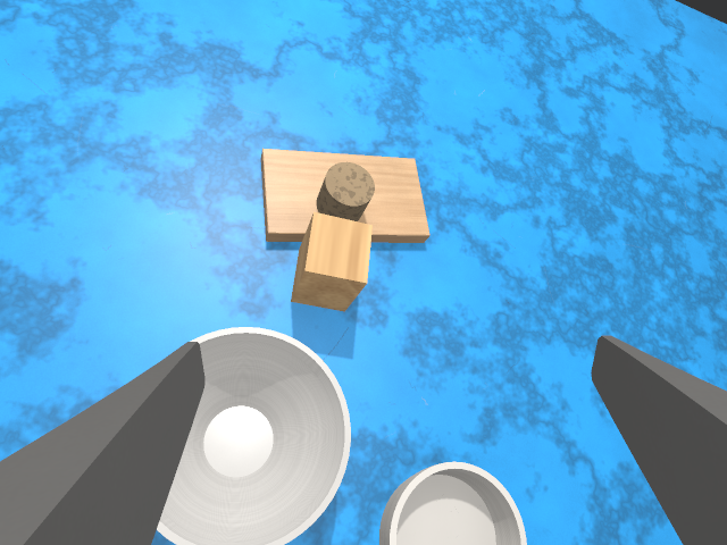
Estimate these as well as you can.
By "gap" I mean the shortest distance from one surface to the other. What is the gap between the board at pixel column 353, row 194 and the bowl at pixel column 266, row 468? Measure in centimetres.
7.9
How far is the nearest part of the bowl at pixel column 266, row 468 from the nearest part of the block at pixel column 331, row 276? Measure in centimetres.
3.5
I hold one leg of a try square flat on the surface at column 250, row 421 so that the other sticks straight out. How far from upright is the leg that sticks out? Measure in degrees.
0
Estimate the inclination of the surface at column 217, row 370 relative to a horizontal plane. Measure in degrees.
55
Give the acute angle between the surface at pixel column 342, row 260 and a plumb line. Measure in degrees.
90
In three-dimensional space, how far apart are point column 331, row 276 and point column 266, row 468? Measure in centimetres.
10.5
